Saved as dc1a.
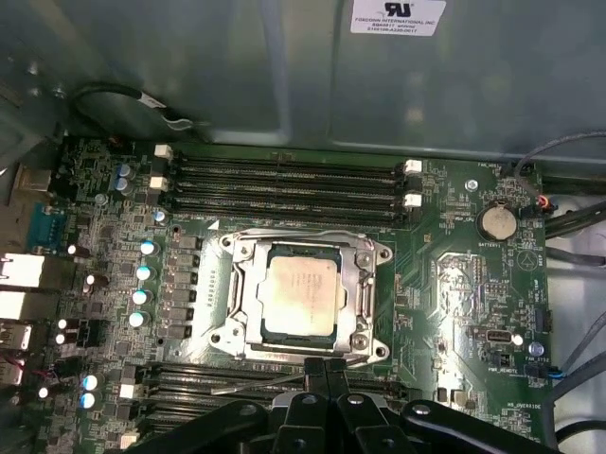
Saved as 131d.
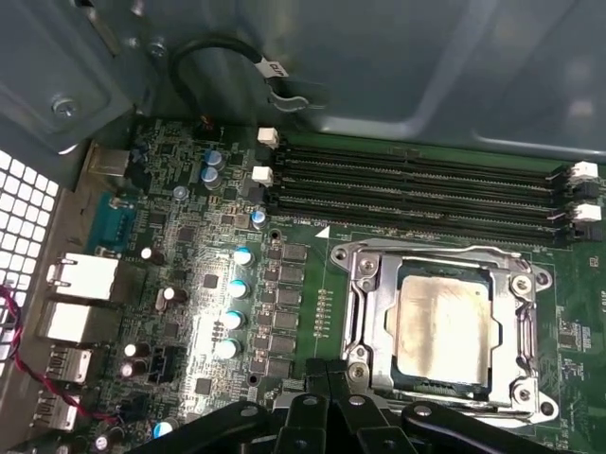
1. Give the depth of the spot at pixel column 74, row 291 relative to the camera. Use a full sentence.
The range from the camera to the spot at pixel column 74, row 291 is 14.6 centimetres.
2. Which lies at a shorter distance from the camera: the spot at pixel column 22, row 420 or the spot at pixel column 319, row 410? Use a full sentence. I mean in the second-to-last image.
Of the spot at pixel column 22, row 420 and the spot at pixel column 319, row 410, nearest the camera position is the spot at pixel column 319, row 410.
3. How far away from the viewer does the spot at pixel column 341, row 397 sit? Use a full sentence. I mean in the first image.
The z-distance from the camera to the spot at pixel column 341, row 397 is 12.1 centimetres.
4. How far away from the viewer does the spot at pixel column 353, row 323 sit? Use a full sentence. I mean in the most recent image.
The spot at pixel column 353, row 323 is at a depth of 16.6 centimetres.
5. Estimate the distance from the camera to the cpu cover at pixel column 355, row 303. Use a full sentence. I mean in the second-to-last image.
The distance between the lens and the cpu cover at pixel column 355, row 303 is 21.1 centimetres.
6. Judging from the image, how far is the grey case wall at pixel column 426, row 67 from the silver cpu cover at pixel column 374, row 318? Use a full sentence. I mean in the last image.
A straight line from the grey case wall at pixel column 426, row 67 to the silver cpu cover at pixel column 374, row 318 would be 10.5 centimetres long.
